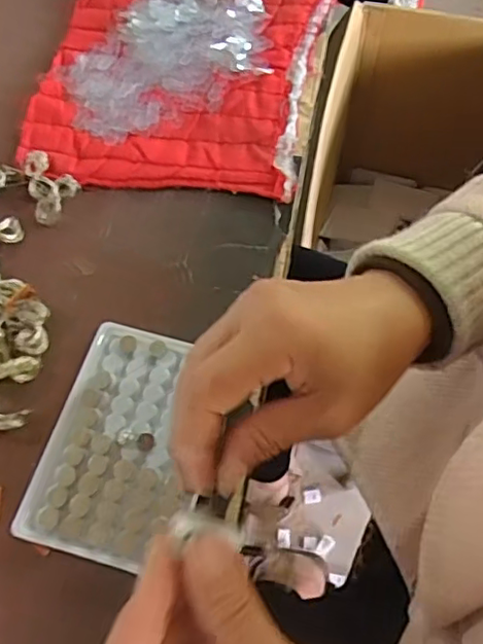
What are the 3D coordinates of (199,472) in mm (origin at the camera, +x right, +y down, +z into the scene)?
(-16, 59, 258)

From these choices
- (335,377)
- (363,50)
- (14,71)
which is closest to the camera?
(335,377)

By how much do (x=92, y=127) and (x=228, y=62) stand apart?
0.416 feet

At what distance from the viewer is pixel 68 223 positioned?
447mm

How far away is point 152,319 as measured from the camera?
417 mm

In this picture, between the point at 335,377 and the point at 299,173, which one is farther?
the point at 299,173

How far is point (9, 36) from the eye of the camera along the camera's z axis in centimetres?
53.0

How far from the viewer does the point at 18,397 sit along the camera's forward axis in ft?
1.313

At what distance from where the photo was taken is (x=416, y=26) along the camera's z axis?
2.786ft

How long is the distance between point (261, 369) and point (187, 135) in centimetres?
28.3

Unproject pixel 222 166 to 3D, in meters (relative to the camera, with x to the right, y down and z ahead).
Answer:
(-0.013, -0.120, 0.456)

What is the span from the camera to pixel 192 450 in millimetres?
257

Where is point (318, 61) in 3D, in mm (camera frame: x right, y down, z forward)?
(68, -229, 504)

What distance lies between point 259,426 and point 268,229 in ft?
0.670

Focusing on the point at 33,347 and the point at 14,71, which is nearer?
the point at 33,347

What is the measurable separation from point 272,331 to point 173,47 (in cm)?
35.6

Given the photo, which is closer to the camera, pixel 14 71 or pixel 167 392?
pixel 167 392

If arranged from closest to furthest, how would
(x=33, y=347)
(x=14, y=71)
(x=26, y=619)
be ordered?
1. (x=26, y=619)
2. (x=33, y=347)
3. (x=14, y=71)

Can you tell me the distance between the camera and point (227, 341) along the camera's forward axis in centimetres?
25.7

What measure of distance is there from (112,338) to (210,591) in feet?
0.666

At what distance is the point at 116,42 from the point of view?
20.08 inches

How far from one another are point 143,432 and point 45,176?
206 mm

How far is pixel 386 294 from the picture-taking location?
0.282 m
